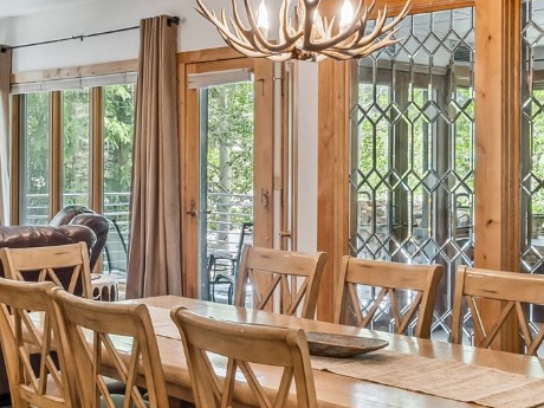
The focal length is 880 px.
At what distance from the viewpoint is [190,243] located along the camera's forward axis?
6.85 meters

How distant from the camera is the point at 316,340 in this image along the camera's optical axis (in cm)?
280

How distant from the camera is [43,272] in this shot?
3647 mm

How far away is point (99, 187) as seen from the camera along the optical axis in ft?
26.0

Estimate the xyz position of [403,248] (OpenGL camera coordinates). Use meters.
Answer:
(0.64, -0.22, -4.45)

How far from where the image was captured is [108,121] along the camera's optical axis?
789 centimetres

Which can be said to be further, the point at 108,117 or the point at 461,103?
the point at 108,117

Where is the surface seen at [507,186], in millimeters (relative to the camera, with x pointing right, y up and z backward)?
(1028, 79, -4023)

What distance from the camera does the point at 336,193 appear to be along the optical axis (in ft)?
15.2

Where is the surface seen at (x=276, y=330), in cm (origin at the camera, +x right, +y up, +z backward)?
(1, -27, -191)

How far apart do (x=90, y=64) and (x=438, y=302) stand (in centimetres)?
451

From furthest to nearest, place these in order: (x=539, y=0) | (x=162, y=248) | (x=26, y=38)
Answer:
(x=26, y=38), (x=162, y=248), (x=539, y=0)

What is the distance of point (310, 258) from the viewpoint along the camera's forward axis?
354 centimetres

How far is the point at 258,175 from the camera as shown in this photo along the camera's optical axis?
6316 mm

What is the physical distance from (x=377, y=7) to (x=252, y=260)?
4.92 feet

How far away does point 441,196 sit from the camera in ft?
14.2

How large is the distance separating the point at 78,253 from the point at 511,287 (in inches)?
70.1

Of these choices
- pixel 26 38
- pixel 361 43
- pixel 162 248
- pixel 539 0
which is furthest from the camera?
pixel 26 38

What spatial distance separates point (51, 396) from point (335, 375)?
92cm

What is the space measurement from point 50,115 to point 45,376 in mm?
6045

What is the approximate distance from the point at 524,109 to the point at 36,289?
8.05 feet

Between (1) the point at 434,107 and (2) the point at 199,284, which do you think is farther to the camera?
(2) the point at 199,284

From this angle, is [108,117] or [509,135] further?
[108,117]
